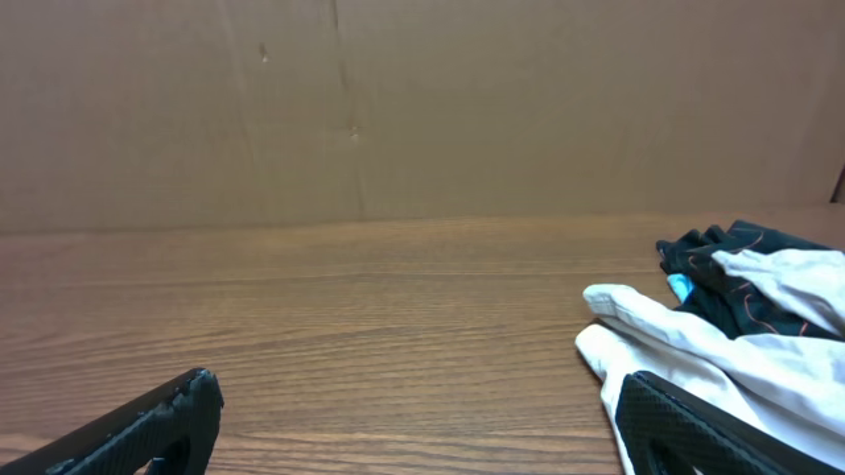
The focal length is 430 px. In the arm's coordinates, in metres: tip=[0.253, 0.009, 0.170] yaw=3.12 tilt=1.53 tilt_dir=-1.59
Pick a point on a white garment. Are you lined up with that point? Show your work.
White garment: at (796, 276)
Going straight down, the gripper lands: below the picture
Error right in the picture: about 0.300 m
Error up in the picture: about 0.228 m
Picture right, in the arm's axes = (cos(yaw), sin(yaw)) = (cos(3.12), sin(3.12)) = (-1.000, 0.022)
Picture up, in the arm's axes = (-sin(yaw), cos(yaw)) = (-0.022, -1.000)
Move = error right * picture right + error up * picture up = 0.300 * (-1.000, 0.022) + 0.228 * (-0.022, -1.000) = (-0.305, -0.221) m
Goal = tip + move = (0.253, 0.009) + (-0.305, -0.221) = (-0.052, -0.212) m
Distance to move = sqrt((-0.305)^2 + (-0.221)^2) = 0.377 m
Lined up (within 0.02 m)? 0.377 >= 0.02, so no
